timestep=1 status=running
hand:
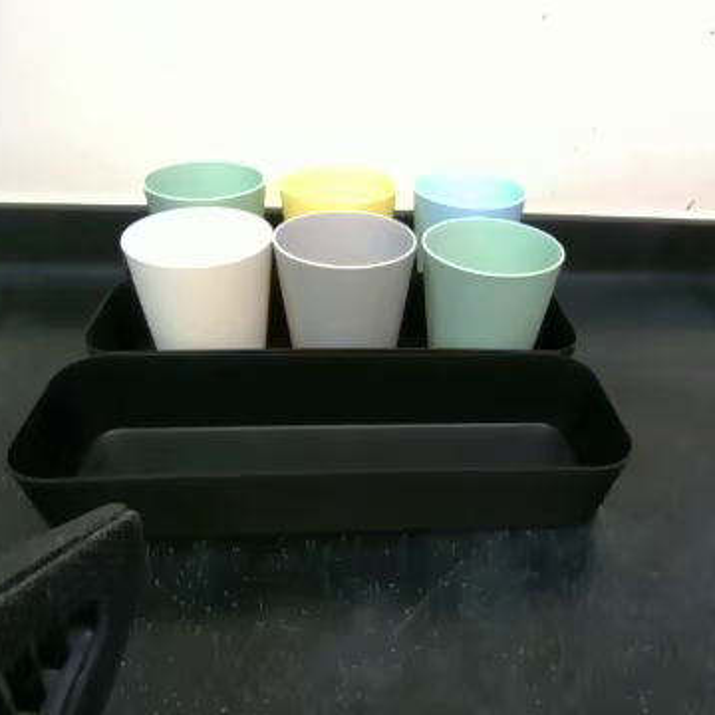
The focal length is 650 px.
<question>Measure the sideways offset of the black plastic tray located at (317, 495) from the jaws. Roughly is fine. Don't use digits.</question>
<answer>left: fifty millimetres</answer>
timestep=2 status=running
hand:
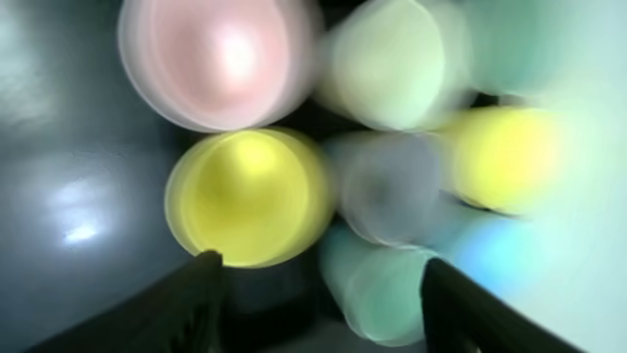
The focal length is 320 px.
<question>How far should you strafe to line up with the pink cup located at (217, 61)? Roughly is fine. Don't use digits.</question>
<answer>left: forty-nine millimetres</answer>
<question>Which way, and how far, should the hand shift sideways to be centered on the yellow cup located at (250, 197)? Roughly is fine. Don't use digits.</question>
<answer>left: thirty-seven millimetres</answer>
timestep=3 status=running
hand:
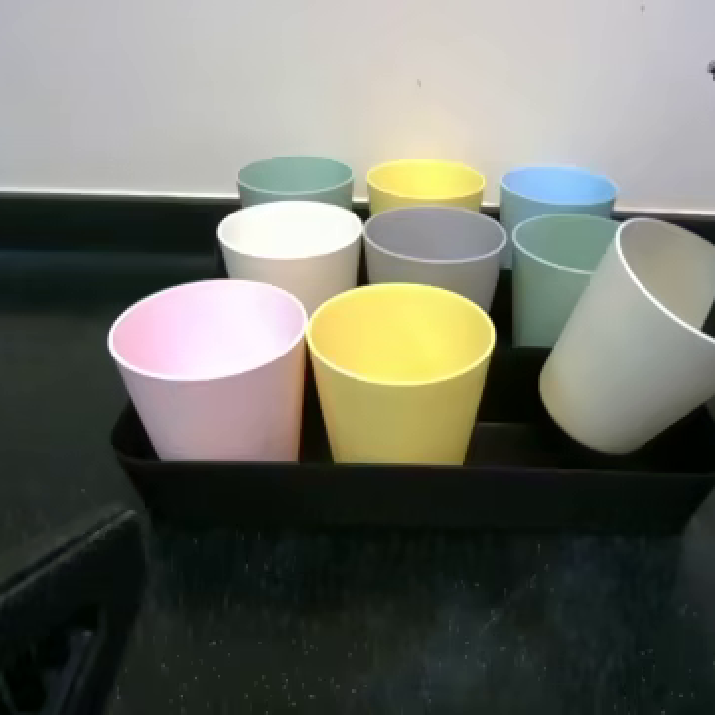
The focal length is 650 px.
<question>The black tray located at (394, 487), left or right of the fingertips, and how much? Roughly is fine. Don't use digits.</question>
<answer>left: eighteen millimetres</answer>
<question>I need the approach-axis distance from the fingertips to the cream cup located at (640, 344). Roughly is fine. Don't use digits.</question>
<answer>one hundred fifty millimetres</answer>
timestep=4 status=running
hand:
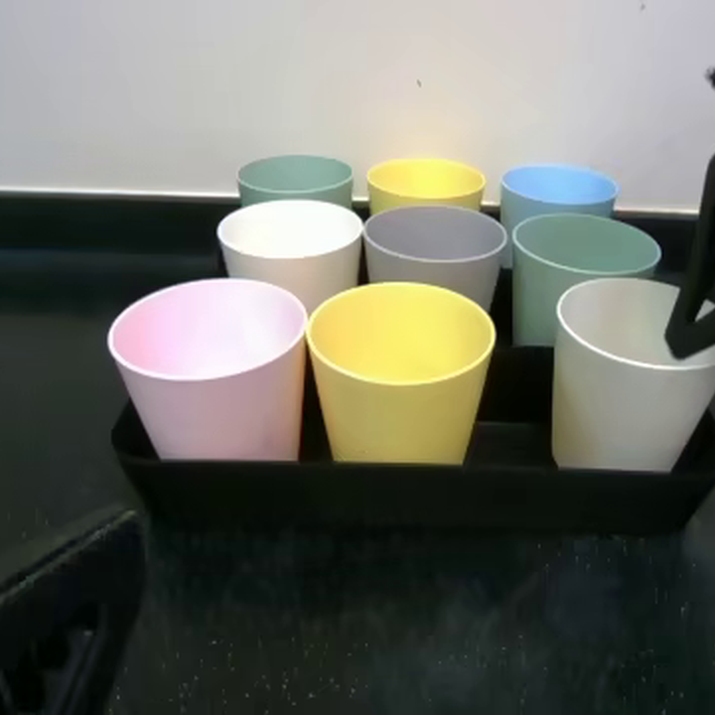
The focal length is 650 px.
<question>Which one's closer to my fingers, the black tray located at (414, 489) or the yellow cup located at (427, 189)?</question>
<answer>the black tray</answer>
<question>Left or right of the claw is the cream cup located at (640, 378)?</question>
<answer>right</answer>
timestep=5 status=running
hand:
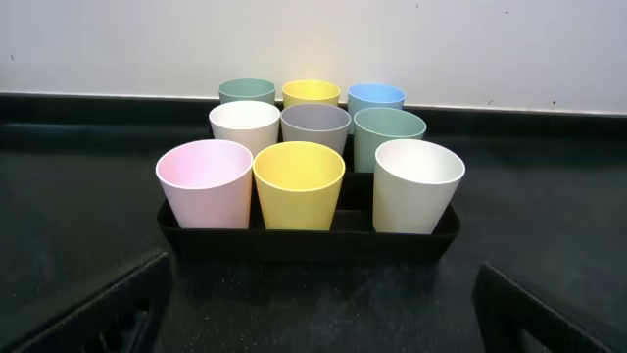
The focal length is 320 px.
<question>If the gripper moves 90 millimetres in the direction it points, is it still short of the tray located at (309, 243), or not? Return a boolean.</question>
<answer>true</answer>
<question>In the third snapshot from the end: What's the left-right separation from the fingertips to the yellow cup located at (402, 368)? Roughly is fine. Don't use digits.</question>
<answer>left: twenty millimetres</answer>
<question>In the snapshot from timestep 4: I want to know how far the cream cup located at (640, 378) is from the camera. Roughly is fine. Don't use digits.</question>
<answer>two hundred forty-one millimetres</answer>
